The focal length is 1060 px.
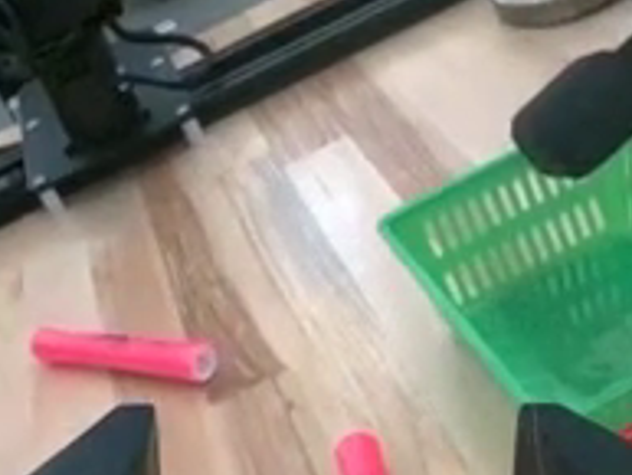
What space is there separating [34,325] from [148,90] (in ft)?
0.72

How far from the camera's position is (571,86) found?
367 mm

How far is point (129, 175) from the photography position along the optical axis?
2.355ft

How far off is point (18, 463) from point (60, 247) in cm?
19.8

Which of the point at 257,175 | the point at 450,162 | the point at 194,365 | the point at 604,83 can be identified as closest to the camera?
the point at 604,83

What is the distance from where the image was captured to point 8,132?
80.1cm

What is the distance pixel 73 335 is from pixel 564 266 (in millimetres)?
248

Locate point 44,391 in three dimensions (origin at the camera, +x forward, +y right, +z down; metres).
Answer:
(0.543, -0.142, 0.080)

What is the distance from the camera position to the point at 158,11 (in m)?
3.46

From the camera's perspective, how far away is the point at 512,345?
1.469 feet

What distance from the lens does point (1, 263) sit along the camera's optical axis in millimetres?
683

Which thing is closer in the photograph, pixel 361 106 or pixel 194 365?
pixel 194 365

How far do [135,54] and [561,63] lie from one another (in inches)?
12.59

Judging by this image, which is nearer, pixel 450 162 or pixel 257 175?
pixel 450 162

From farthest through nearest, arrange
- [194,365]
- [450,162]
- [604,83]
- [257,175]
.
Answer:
1. [257,175]
2. [450,162]
3. [194,365]
4. [604,83]

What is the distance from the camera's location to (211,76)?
2.482 ft

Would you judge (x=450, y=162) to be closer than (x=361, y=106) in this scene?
Yes

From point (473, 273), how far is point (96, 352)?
0.19m

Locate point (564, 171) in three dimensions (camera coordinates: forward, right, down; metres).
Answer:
(0.368, 0.083, -0.022)

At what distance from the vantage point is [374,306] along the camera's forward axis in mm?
501

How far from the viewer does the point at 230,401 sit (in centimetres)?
48.1

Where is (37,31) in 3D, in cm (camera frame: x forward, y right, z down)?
(64.4, -17.2, -12.7)

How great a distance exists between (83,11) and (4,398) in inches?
9.85
